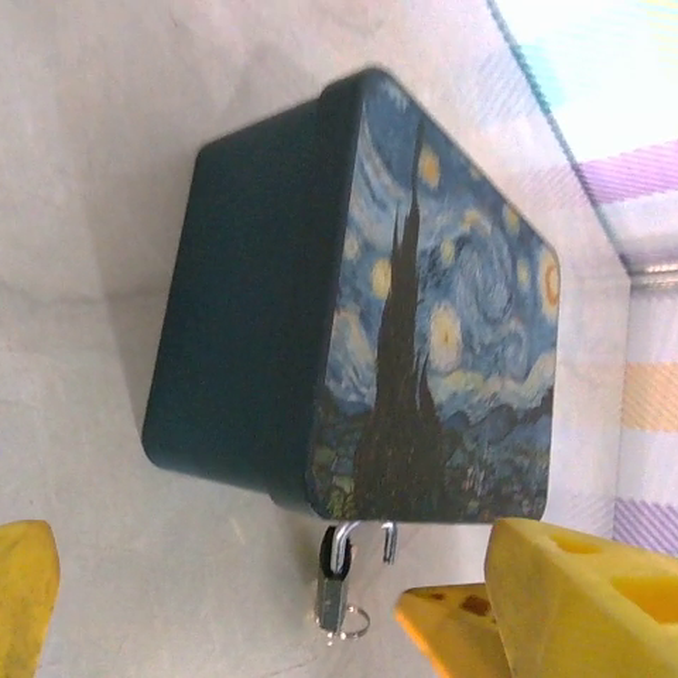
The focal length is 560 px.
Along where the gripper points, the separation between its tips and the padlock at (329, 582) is 0.09 metres.
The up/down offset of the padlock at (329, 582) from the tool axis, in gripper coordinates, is 0.12 metres down.
